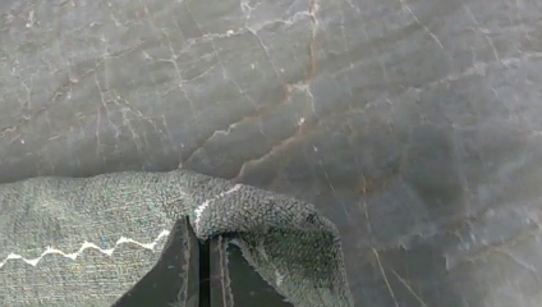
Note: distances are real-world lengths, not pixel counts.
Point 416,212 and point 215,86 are 11 centimeters apart.
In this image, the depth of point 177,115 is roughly 27 centimeters.
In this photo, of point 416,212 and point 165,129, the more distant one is point 165,129.
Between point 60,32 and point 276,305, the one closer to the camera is point 276,305.
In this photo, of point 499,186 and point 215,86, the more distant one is point 215,86.
